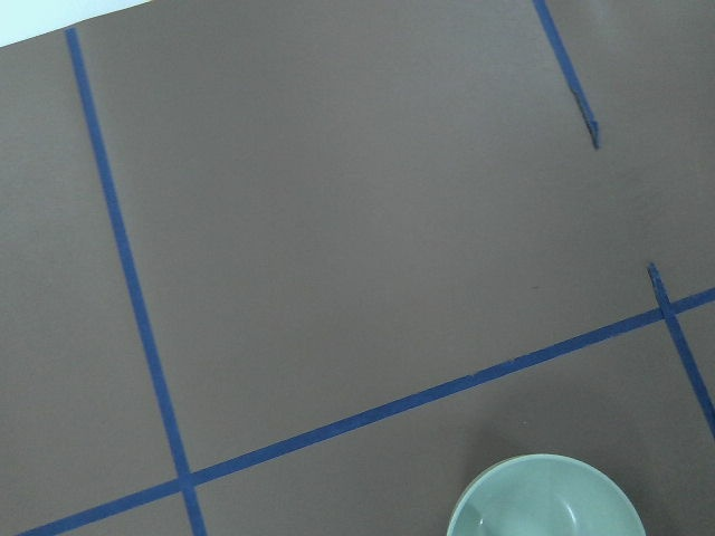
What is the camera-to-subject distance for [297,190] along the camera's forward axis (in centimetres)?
41.0

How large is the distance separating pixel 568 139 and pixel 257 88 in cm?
25.5

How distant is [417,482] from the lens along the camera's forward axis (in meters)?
0.379

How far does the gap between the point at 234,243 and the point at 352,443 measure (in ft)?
0.576

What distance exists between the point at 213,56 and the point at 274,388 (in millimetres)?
272

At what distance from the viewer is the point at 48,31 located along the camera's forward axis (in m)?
0.426

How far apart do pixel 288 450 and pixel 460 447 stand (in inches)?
4.98

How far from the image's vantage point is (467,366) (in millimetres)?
392

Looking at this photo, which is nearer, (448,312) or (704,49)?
(448,312)

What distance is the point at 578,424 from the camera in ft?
1.267

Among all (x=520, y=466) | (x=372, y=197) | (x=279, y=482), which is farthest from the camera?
(x=372, y=197)

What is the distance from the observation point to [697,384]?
0.392m

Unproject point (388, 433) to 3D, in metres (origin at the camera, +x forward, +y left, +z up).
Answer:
(0.384, -0.022, -0.120)

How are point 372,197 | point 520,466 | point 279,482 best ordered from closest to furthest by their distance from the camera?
point 520,466 → point 279,482 → point 372,197

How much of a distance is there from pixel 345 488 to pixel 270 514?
0.186ft

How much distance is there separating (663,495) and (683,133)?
0.929 ft

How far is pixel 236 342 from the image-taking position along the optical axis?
392 millimetres

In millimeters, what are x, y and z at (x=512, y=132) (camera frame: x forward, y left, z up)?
(420, -124, 112)

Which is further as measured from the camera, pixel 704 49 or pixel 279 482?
pixel 704 49

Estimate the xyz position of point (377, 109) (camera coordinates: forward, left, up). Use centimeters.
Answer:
(42.1, -1.5, 13.0)

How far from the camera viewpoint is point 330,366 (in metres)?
0.390

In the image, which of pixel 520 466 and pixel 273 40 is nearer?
pixel 520 466

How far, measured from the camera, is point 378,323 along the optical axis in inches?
15.58
